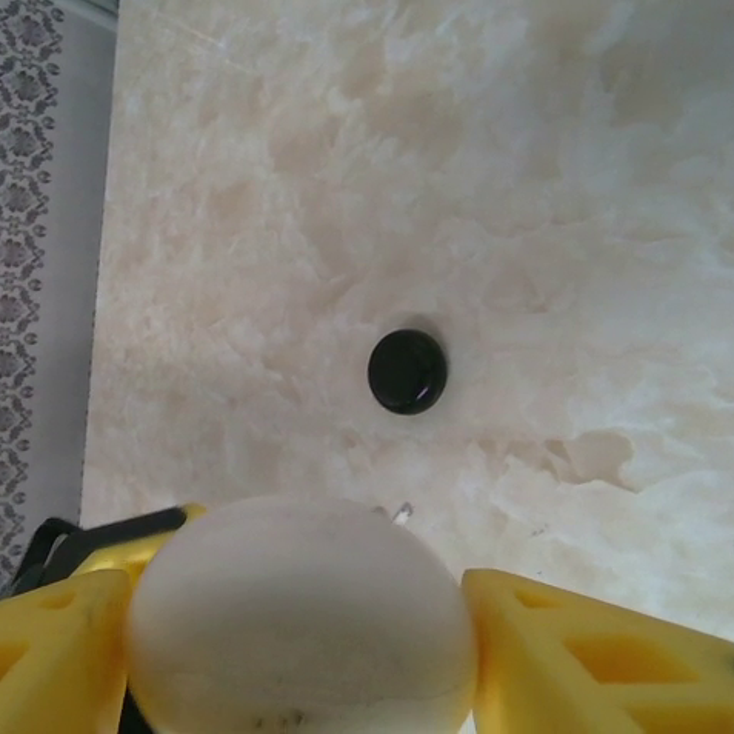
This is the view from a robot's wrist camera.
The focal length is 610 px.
What's the spacing between the jaw tips and the white charging case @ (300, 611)?
0.016 meters
How far are the pincers' tips from the black disc?
1. 0.411 meters
2. 0.256 meters
3. 0.660 meters
4. 1.060 meters
2
